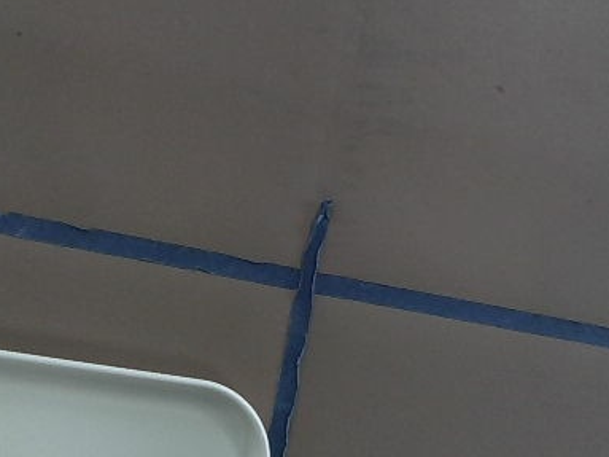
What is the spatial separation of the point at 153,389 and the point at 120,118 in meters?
0.119

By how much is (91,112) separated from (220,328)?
0.111 metres

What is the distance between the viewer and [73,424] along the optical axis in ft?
1.023

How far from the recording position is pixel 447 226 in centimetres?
35.4

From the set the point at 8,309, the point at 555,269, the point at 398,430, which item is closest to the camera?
the point at 8,309

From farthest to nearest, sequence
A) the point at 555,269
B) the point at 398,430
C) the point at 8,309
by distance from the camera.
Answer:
the point at 555,269 → the point at 398,430 → the point at 8,309

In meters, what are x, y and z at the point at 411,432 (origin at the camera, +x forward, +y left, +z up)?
(0.341, -0.050, -0.095)

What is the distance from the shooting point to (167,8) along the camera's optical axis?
0.339 meters

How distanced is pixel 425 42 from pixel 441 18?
0.049 ft

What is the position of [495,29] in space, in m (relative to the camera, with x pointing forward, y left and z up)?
(0.369, -0.094, 0.098)

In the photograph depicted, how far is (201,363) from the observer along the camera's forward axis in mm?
326

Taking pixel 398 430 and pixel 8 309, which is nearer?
pixel 8 309

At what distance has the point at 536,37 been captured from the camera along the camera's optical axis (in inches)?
14.68

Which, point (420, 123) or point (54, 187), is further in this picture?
point (420, 123)

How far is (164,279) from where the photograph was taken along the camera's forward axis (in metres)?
0.327

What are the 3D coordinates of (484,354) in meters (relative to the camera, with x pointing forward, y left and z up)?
(0.352, -0.086, -0.060)

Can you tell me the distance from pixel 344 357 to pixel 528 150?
0.137 m

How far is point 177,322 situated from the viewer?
1.069 ft

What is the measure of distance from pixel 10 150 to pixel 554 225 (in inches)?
10.06

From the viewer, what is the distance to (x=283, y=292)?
0.336m

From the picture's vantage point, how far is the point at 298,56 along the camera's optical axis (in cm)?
34.8

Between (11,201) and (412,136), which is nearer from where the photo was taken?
(11,201)

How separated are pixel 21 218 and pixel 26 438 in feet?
0.304
